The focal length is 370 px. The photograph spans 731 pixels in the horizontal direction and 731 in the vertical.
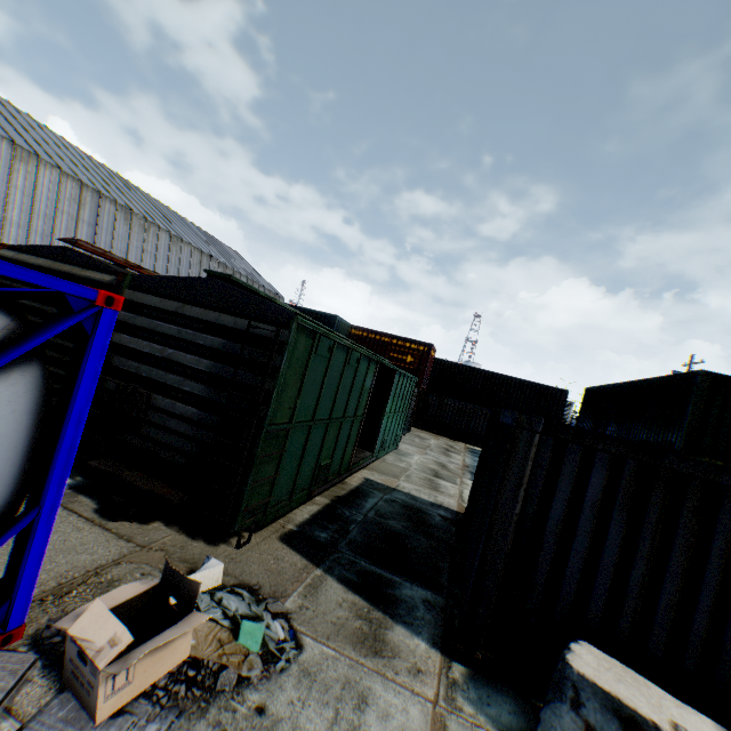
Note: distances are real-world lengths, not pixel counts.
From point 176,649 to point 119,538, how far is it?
2.38 metres

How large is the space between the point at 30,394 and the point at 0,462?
52 cm

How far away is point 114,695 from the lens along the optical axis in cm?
268

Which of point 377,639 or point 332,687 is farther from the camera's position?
point 377,639

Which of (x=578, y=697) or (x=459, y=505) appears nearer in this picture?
(x=578, y=697)

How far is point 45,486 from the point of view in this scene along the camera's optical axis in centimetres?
302

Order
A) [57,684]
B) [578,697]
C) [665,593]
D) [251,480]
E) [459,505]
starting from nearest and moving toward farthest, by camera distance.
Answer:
[57,684]
[578,697]
[665,593]
[251,480]
[459,505]

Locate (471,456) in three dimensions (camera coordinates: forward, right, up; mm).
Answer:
(21906, 6332, -5442)

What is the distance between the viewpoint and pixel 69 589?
12.3 ft

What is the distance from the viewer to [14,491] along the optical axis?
116 inches

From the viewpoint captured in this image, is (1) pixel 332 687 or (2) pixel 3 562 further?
(2) pixel 3 562

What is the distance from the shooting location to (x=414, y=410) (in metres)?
24.5

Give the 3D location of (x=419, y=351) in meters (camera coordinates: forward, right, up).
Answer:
(23.09, 3.43, 0.90)

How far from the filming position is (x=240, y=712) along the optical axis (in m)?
2.99

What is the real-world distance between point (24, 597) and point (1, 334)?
7.28 feet

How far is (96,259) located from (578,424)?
2489cm

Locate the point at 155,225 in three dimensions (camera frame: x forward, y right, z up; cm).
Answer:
(3447, -1977, 1320)

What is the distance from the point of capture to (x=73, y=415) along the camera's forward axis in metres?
3.04

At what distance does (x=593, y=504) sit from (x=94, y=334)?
207 inches

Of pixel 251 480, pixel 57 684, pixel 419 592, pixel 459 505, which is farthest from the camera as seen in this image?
pixel 459 505

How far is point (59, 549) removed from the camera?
14.0ft

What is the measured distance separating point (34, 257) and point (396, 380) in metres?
10.0

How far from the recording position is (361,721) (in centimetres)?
321
